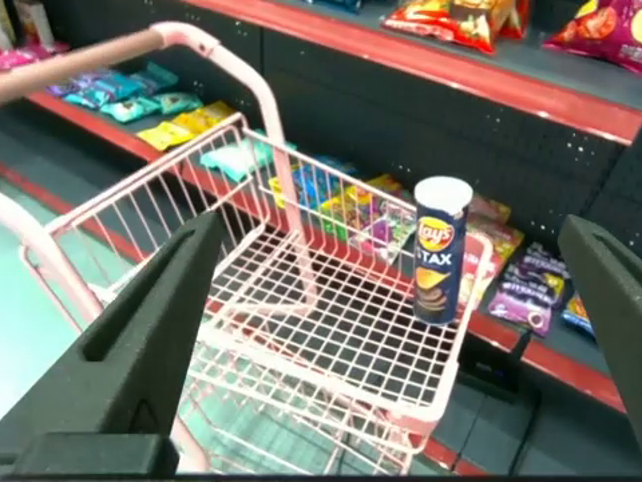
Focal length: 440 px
Input: Camera distance of the can @ column 439, row 255? Use centimetres.
Output: The distance between the lens and the can @ column 439, row 255 is 53.6 centimeters.
Input: How far is point column 238, row 441 located from the can @ column 439, row 255? Use centimetres.
Output: The actual distance between point column 238, row 441 and the can @ column 439, row 255 is close to 79.3 centimeters.
Input: Which is closer: point column 261, row 50, point column 3, row 135?
Output: In the comparison between point column 261, row 50 and point column 3, row 135, the closer to the camera is point column 261, row 50.
Input: What depth would a depth sensor at the camera report for point column 593, row 459? Use centimetres.
Output: The range from the camera to point column 593, row 459 is 95.4 centimeters.
Input: How far is point column 3, row 135 from point column 226, row 164? Use centimetres.
Output: From point column 3, row 135 to point column 226, row 164 it is 142.7 centimeters.
Input: How far away does point column 238, row 441 sit from the point where this was shot? Use centimetres.
Output: Point column 238, row 441 sits 107.1 centimeters from the camera.
Input: Estimate how far from the lens point column 392, row 157 is. Use centimetres.
Output: The distance between the camera and point column 392, row 157 comes out to 105.7 centimeters.
